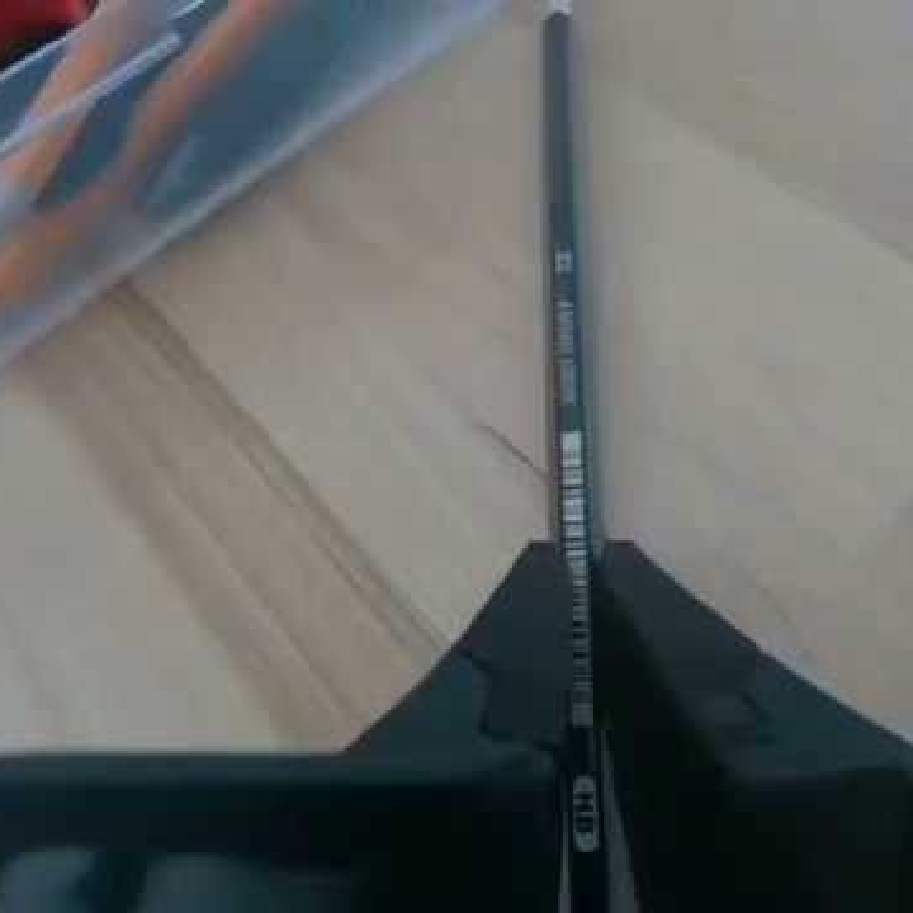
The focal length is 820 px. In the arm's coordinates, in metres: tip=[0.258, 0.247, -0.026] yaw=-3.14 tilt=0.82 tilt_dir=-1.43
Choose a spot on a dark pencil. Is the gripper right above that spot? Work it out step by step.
Dark pencil: pixel (571, 472)
Where the gripper would land: (591, 595)
Error right in the picture: about -0.001 m
Error up in the picture: about 0.012 m
Picture right, in the arm's axes = (cos(yaw), sin(yaw)) = (cos(-3.14), sin(-3.14)) = (-1.000, -0.002)
Picture up, in the arm's axes = (-sin(yaw), cos(yaw)) = (0.002, -1.000)
Move = error right * picture right + error up * picture up = -0.001 * (-1.000, -0.002) + 0.012 * (0.002, -1.000) = (0.001, -0.012) m
Target = tip + move = (0.258, 0.247) + (0.001, -0.012) = (0.259, 0.235) m
Distance to move = sqrt(0.001^2 + (-0.012)^2) = 0.012 m
Lined up (within 0.02 m)? 0.012 < 0.02, so yes
